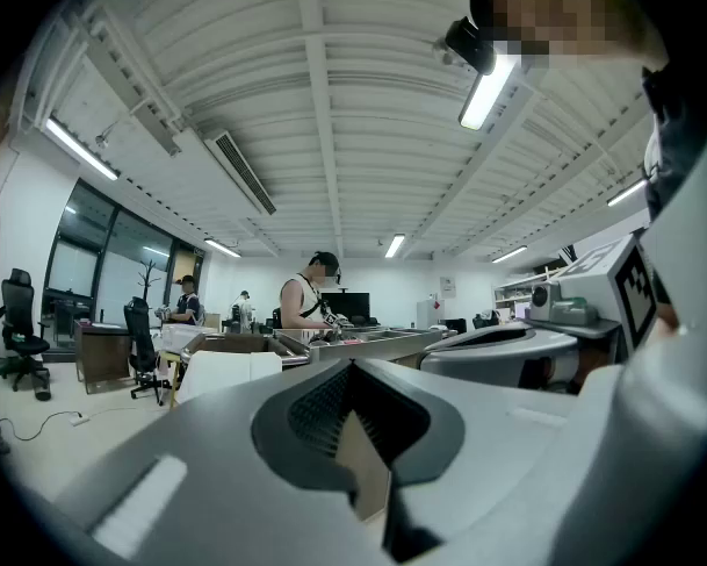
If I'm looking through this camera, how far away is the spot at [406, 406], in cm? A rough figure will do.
Depth: 5 centimetres.
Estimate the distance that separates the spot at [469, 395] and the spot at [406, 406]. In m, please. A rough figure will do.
roughly 0.02 metres
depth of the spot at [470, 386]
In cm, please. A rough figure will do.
Around 5 centimetres.
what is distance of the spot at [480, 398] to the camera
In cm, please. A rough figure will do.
That's 5 centimetres.
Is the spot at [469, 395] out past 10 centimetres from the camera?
No
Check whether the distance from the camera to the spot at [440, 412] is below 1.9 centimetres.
No
